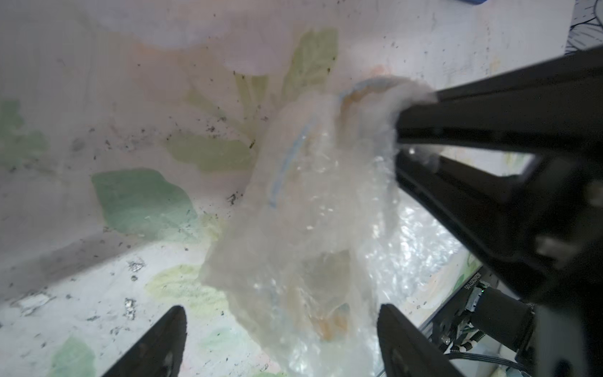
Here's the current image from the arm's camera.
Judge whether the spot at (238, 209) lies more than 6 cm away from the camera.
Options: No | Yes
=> Yes
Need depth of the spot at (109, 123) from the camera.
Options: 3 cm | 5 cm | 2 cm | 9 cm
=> 9 cm
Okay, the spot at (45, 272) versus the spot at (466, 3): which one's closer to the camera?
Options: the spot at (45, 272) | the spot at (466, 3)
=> the spot at (45, 272)
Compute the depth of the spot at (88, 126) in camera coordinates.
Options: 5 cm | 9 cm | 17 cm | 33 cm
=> 9 cm
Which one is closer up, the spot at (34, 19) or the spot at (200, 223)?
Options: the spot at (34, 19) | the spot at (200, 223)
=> the spot at (34, 19)
